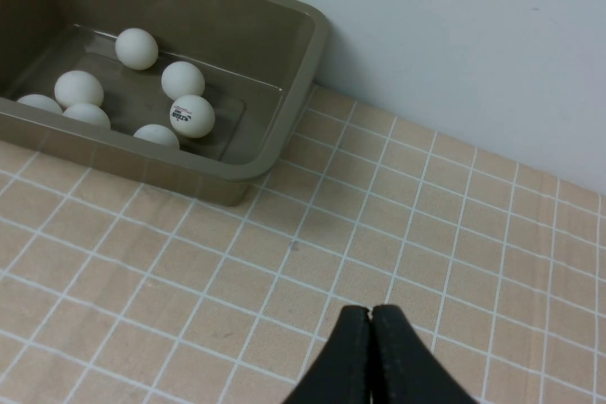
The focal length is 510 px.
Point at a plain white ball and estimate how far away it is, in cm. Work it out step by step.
Location: (79, 88)
Opposite edges: (78, 70), (79, 103)
Size in the image = sqrt((79 - 78)**2 + (103 - 70)**2) = 33 px
Actual size ~ 3.1 cm
Depth = focal length * actual size / size in the image = 510 * 3.1 / 33 = 47.9 cm
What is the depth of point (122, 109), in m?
0.487
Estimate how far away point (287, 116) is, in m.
0.411
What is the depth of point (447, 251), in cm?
48.0
